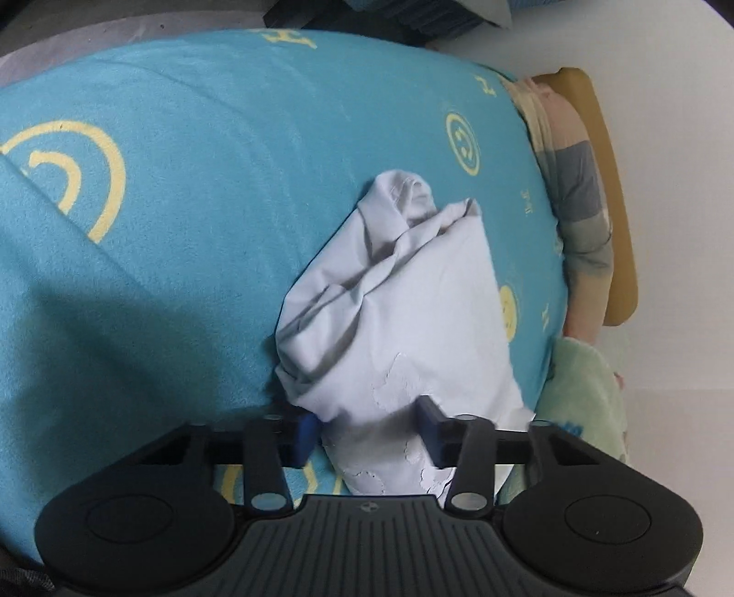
How distant is point column 206, row 172 from point column 236, row 306 (mm)?
Answer:
65
Tell me the distance between point column 337, row 188 and point column 286, row 554. (in mm)
Answer:
188
Compared with point column 286, row 554, is point column 295, row 212 closer to the camera?
Answer:
no
What distance is point column 206, row 172 from the camera at (mm)?
Answer:
134
Tell me if point column 447, row 85 is farther away than point column 337, row 188.
Answer:
yes
camera to point column 169, row 167 distance pls
(in mm)
Answer:
120
Would point column 236, row 306 be more than 70 mm from the camera in this shot?
Answer:
yes
